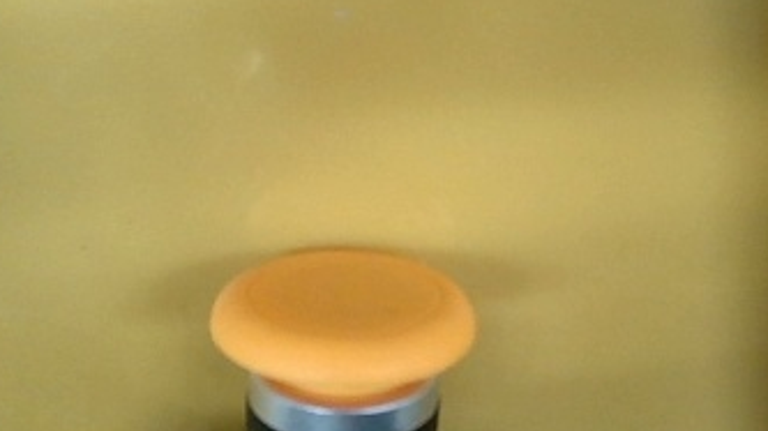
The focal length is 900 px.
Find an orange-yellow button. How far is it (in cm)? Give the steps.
Position in the image: (344, 326)
Endpoints: (211, 327), (473, 327)
Apparent size = 473 - 211 = 262 px
Real size ~ 3.9 cm
Depth = focal length * real size / apparent size = 900 * 3.9 / 262 = 13.4 cm
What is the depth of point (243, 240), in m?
0.15
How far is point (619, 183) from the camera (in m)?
0.15
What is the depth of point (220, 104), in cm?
14.3
